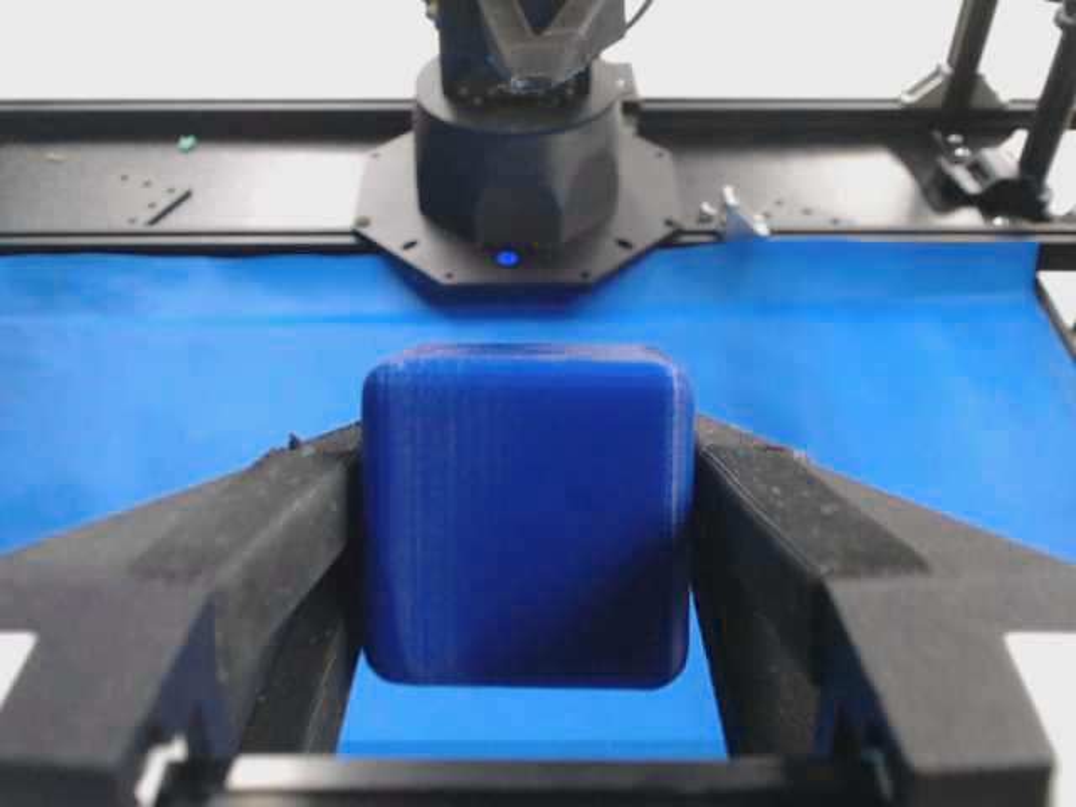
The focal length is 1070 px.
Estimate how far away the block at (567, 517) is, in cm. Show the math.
Real size ≈ 4.2 cm
Endpoints: (362, 514), (688, 519)
Size in the image = √((688 − 362)² + (519 − 514)²) = 326 px
Distance = focal length × real size / size in the image = 1070 × 4.2 / 326 = 13.8 cm
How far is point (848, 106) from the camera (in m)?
0.765
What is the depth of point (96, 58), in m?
0.861
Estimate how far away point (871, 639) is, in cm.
8.8
